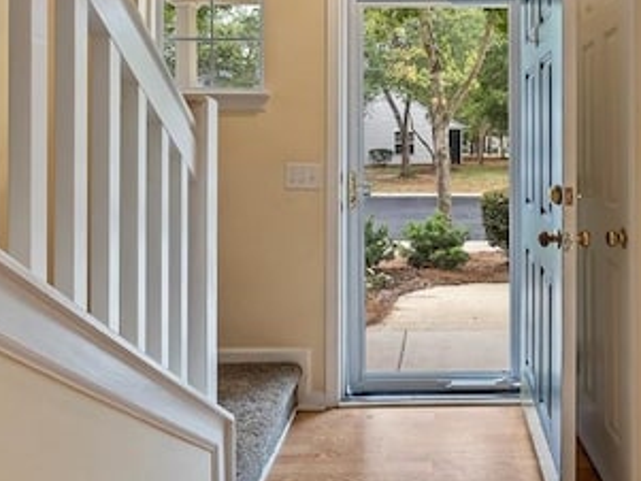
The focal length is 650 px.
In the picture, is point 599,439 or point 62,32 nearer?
point 62,32

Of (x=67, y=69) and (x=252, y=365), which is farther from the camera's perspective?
(x=252, y=365)

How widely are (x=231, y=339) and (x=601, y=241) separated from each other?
5.51ft

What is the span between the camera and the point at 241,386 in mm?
2772

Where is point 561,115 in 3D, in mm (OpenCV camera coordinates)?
(704, -362, 1785)

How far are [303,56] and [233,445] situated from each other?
1608mm

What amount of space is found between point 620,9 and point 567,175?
0.54 meters

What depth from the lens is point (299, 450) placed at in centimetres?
266

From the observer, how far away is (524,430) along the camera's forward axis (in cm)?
265

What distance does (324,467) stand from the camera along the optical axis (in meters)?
2.51

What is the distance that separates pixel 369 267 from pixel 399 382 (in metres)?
1.04

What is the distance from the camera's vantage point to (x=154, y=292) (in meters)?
1.64

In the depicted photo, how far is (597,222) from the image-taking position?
7.03ft

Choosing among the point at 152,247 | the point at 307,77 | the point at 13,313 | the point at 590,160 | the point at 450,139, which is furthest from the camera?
the point at 450,139

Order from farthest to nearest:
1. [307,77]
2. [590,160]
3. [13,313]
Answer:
[307,77] → [590,160] → [13,313]

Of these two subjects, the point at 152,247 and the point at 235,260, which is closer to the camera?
the point at 152,247

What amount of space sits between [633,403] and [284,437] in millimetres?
1431

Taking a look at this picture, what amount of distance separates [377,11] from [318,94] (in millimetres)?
929

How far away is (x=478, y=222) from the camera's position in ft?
15.2

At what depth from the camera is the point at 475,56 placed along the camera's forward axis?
3627 mm

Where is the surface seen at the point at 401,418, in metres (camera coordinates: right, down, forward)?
(0.36, 0.75, 2.86)

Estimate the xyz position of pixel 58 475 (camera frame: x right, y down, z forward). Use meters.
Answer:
(-0.40, 0.36, 1.17)

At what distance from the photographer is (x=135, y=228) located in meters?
1.49
